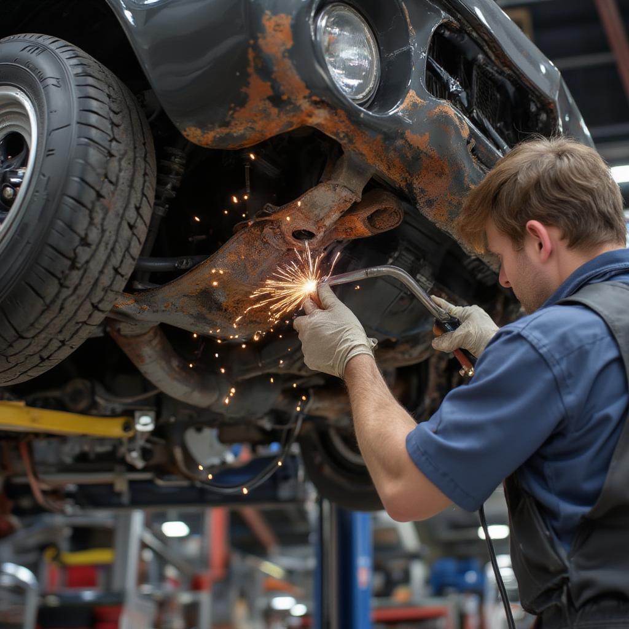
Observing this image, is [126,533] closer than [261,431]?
No

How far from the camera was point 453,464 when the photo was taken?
1423 mm

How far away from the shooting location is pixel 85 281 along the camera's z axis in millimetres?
1940

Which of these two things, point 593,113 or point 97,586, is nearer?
point 97,586

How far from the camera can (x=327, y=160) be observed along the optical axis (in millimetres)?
2152

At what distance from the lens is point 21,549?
713 centimetres

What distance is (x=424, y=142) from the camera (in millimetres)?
2088

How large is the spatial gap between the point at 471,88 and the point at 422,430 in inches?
51.5

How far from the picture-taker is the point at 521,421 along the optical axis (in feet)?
4.61

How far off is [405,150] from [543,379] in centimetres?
83

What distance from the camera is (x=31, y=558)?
7.38m

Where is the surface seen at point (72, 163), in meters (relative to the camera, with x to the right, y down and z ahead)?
(-0.52, -0.33, 1.88)

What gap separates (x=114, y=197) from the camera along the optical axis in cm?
193

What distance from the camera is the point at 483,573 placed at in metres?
10.9

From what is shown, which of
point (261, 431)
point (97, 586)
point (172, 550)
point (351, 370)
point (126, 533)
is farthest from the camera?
point (172, 550)

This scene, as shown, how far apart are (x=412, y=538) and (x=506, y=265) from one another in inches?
449

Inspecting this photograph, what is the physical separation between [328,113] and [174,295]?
2.21ft

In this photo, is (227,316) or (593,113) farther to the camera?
(593,113)

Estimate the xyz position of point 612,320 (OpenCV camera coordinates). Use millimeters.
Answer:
(495, 11, 1448)

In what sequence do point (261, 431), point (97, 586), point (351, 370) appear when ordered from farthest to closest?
point (97, 586) > point (261, 431) > point (351, 370)

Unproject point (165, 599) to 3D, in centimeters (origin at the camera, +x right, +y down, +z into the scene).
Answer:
(-115, 220, 672)

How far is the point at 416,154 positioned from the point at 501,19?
66 cm

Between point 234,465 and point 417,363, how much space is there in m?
1.33
